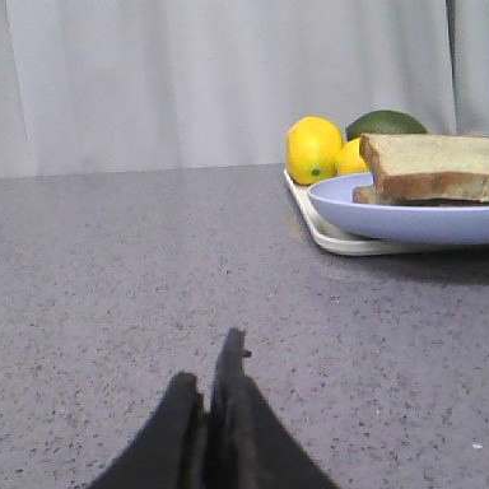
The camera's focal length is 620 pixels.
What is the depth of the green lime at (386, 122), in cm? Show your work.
True size: about 6.8 cm
Opposite edges: (348, 126), (417, 120)
Apparent size = sqrt((417 - 348)^2 + (126 - 120)^2) = 69 px
Depth = focal length * true size / apparent size = 620 * 6.8 / 69 = 61.1 cm
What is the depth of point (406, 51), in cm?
73.4
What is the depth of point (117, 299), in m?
0.42
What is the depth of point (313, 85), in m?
0.74
